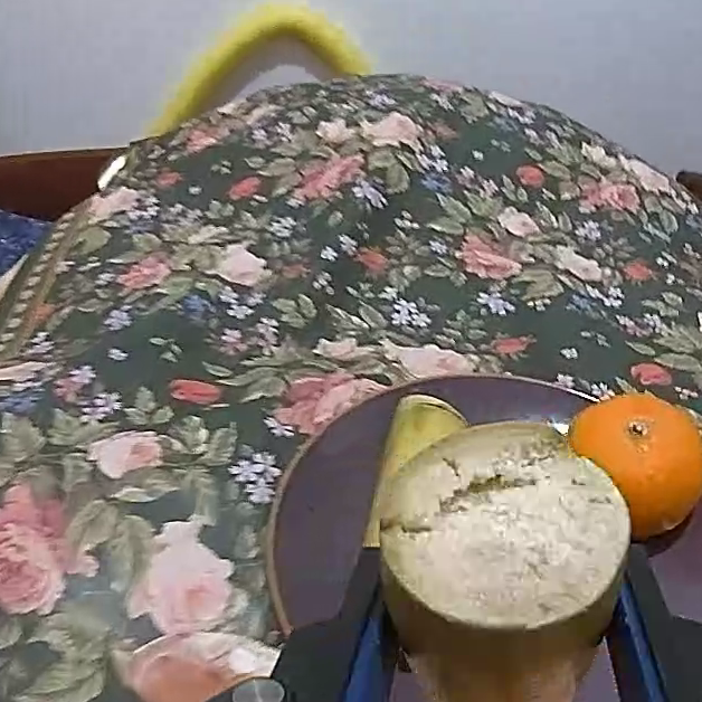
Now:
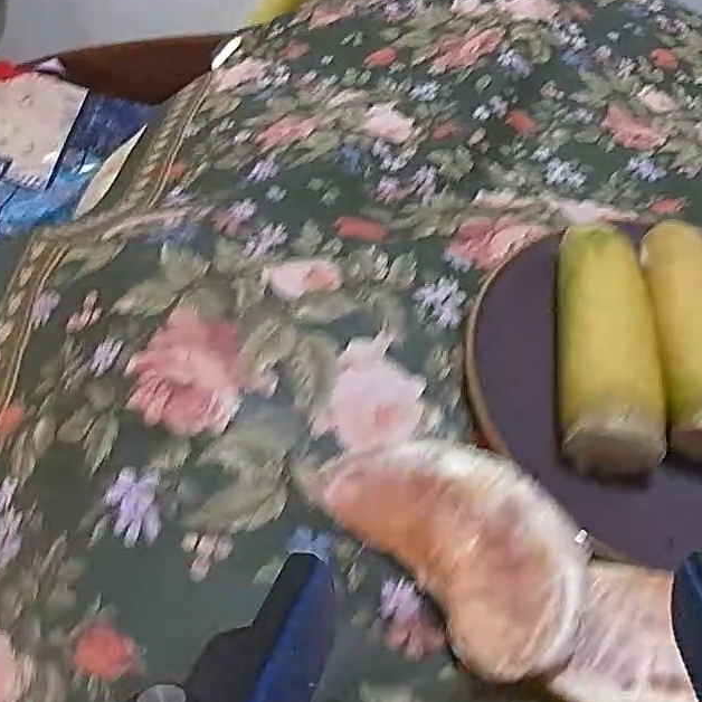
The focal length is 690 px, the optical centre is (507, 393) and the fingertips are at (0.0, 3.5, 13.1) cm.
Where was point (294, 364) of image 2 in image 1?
[114, 547]
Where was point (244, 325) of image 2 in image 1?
[70, 505]
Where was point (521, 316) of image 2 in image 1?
[340, 482]
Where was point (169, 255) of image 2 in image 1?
[10, 426]
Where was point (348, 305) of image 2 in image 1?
[166, 485]
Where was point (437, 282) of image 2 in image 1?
[254, 455]
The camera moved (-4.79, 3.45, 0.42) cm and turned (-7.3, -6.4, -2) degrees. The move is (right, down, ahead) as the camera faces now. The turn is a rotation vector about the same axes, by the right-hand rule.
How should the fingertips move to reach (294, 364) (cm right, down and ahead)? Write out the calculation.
In image 1: (114, 547)
Lens distortion: too large to triangulate
Depth ≈ 24.7 cm
Right of the camera ≈ -7.9 cm
Down from the camera ≈ -1.0 cm
Offset = (right, down, depth) - fingertips = (-7.9, -1.0, 24.7) - (0.0, 3.5, 13.1) = (-7.9, -4.5, 11.6) cm
Between the fingers? no
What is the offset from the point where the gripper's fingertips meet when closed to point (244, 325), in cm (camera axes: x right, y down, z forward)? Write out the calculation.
In image 1: (70, 505)
Lens distortion: too large to triangulate
Depth ≈ 25.3 cm
Right of the camera ≈ -10.2 cm
Down from the camera ≈ -2.6 cm
Offset = (right, down, depth) - fingertips = (-10.2, -2.6, 25.3) - (0.0, 3.5, 13.1) = (-10.2, -6.1, 12.2) cm
Between the fingers? no
